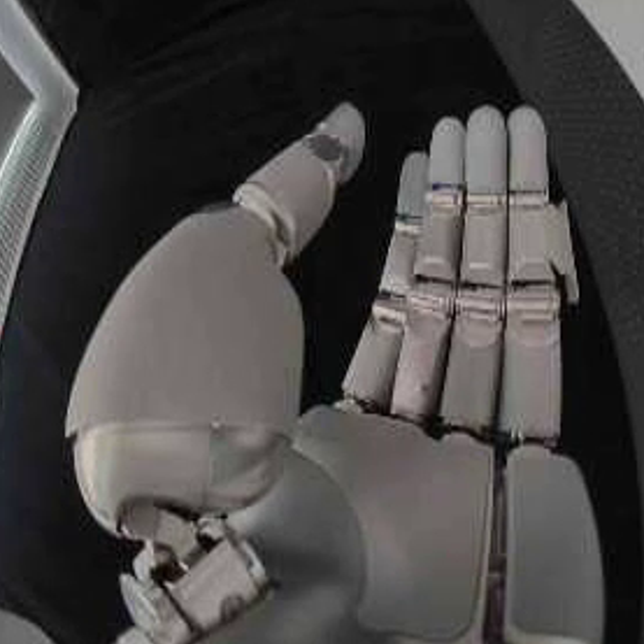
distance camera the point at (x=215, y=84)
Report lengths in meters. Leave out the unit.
0.910
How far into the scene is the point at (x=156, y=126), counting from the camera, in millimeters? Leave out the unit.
936
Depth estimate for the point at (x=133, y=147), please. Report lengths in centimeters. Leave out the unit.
94.3
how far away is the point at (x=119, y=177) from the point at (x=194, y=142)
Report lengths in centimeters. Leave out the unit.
32.3
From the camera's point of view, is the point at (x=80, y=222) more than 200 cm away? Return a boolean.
false
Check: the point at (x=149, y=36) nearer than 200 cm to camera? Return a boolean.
true
